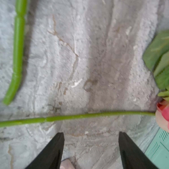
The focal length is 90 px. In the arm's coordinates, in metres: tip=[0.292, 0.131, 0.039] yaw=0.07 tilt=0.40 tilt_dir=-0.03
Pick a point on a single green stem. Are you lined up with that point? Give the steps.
Single green stem: at (64, 117)
Going straight down, the gripper lands at: (83, 114)
Offset right in the picture: about -0.023 m
Offset up in the picture: about 0.004 m
Picture right, in the arm's axes = (cos(yaw), sin(yaw)) = (cos(0.07), sin(0.07)) = (0.998, 0.070)
Picture up, in the arm's axes = (-sin(yaw), cos(yaw)) = (-0.070, 0.998)
Move = offset right * picture right + offset up * picture up = -0.023 * (0.998, 0.070) + 0.004 * (-0.070, 0.998) = (-0.023, 0.002) m
Goal = tip + move = (0.292, 0.131) + (-0.023, 0.002) = (0.269, 0.133) m
Distance to move = sqrt((-0.023)^2 + 0.002^2) = 0.023 m
Lined up (within 0.02 m)? 0.023 >= 0.02, so no
